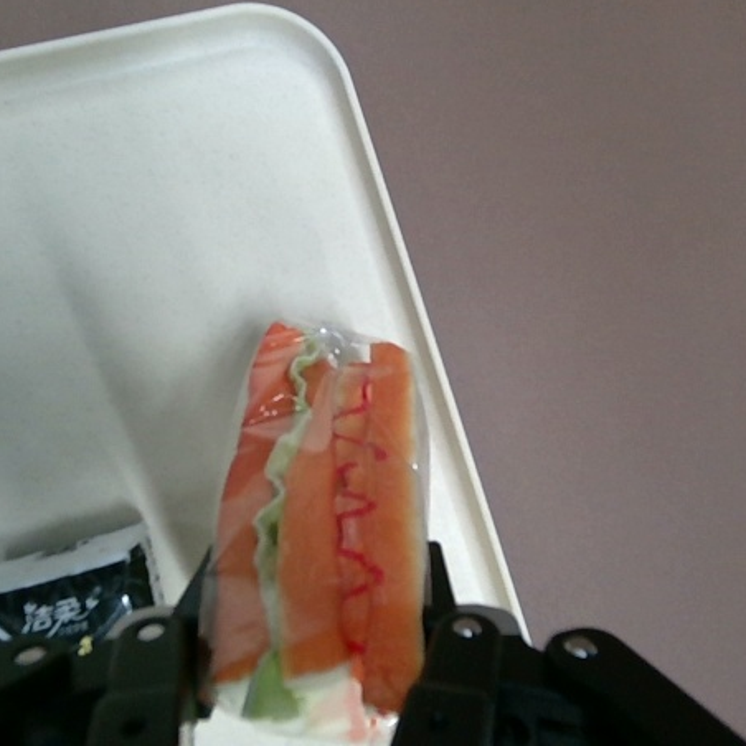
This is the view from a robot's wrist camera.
- Are the gripper and the small black packet aligned to within 5 cm? Reply YES or NO.
- NO.
- The sandwich closer than 6 cm to the fingertips? Reply YES or NO.
- YES.
- Along the gripper's pointing direction, how far is the fingertip plane from the small black packet?
- 2.9 cm ahead.
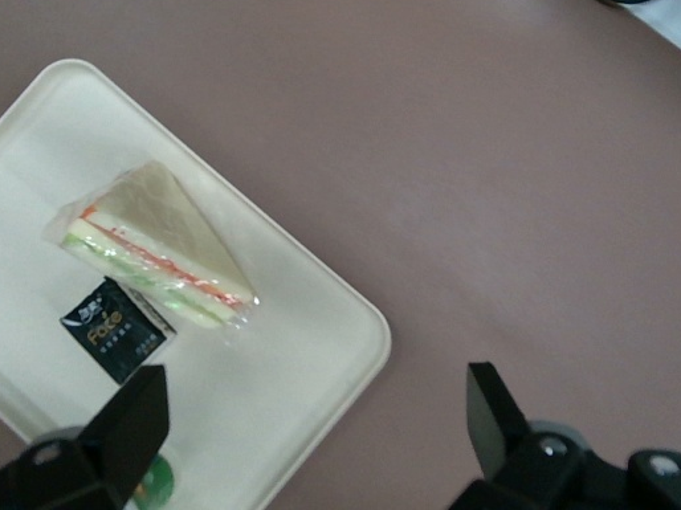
- The tray at pixel (282, 403) closer than 66 cm to the fingertips? Reply YES or NO.
- YES.
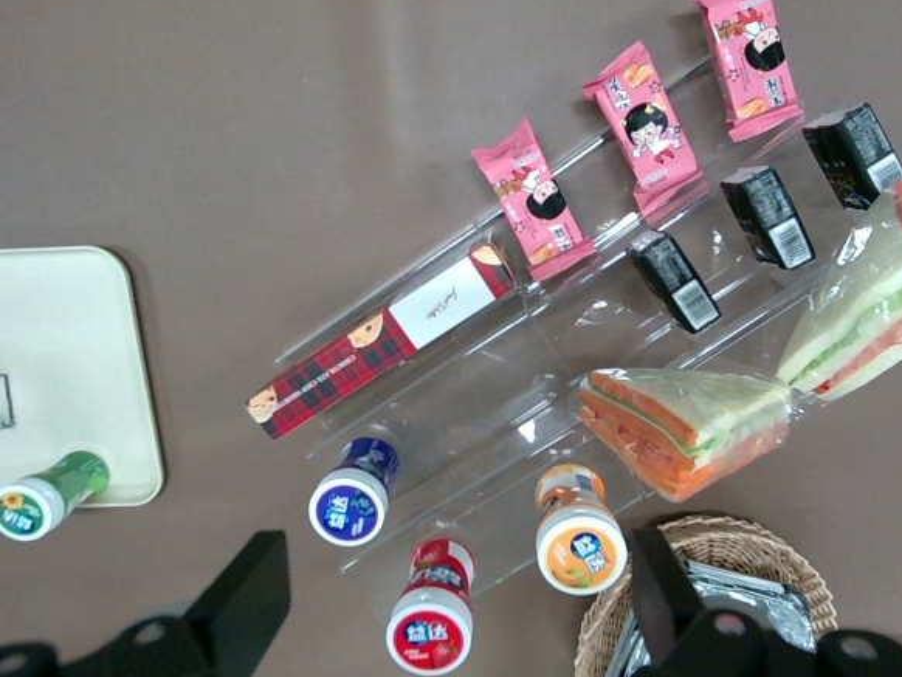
- The little yogurt pots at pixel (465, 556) closer than 10 cm to the fingertips? Reply YES or NO.
- NO.
